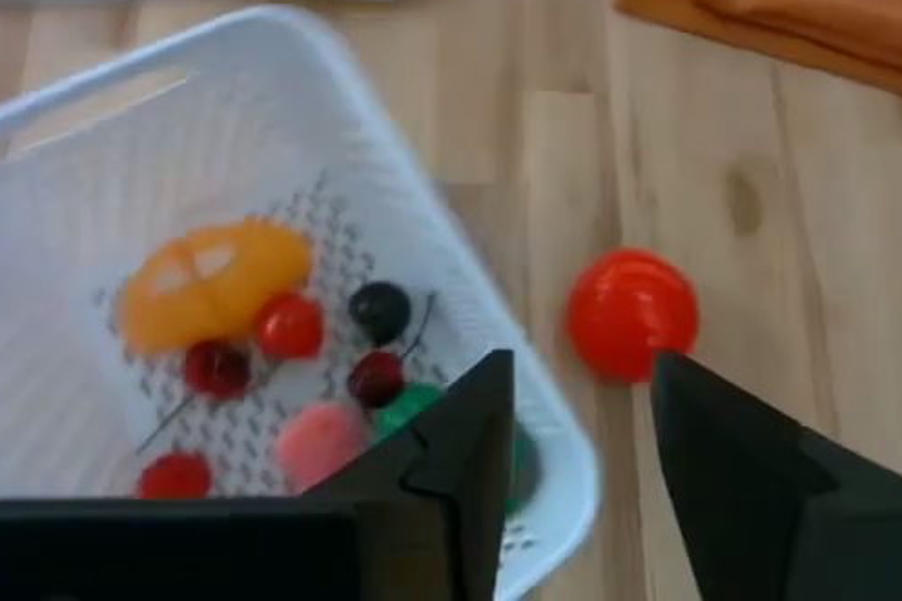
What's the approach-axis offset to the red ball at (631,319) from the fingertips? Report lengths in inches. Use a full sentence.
The along-axis distance from the fingertips to the red ball at (631,319) works out to 4.6 inches.
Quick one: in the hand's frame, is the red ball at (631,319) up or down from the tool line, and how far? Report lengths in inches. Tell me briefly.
It's 1.5 inches down in the gripper's frame.
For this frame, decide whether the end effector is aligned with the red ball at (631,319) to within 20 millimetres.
No
